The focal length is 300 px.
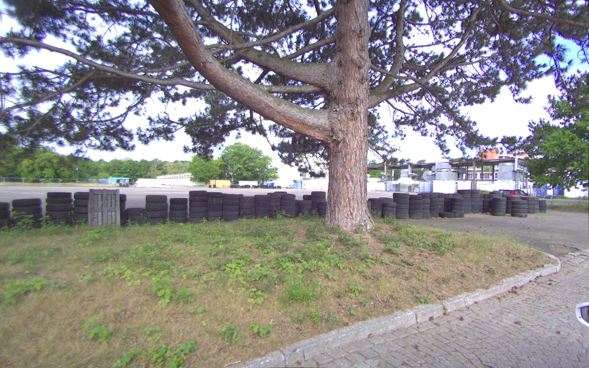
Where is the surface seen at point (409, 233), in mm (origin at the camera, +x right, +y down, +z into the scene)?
(2272, 908, 6080)

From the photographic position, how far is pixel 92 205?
28.8 ft

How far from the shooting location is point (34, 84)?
633 cm

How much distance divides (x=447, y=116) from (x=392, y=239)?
609 cm

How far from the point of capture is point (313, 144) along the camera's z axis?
10998 mm

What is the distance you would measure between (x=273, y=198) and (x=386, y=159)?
4.74 meters

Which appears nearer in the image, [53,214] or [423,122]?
[53,214]

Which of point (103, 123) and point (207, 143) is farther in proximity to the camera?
point (207, 143)

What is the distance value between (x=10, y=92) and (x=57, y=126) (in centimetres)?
105

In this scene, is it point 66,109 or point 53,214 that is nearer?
point 66,109

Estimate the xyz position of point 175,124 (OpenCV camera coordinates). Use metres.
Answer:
(-3.81, -1.87, 9.47)

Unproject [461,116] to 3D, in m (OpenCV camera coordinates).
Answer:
(5.71, -2.31, 10.44)

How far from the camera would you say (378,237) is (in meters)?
6.13

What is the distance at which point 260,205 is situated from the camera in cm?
1204

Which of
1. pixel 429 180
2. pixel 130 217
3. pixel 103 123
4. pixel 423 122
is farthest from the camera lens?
pixel 429 180

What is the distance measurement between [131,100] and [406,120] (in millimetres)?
11847

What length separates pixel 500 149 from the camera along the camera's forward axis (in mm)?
10516

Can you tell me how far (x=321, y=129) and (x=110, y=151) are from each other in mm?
6276

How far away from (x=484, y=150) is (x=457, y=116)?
1990mm

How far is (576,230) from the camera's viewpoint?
1048cm

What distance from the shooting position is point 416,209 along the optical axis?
553 inches

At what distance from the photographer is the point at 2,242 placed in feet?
18.1

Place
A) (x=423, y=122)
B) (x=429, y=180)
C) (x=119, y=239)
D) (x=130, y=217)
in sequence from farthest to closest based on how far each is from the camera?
1. (x=429, y=180)
2. (x=423, y=122)
3. (x=130, y=217)
4. (x=119, y=239)
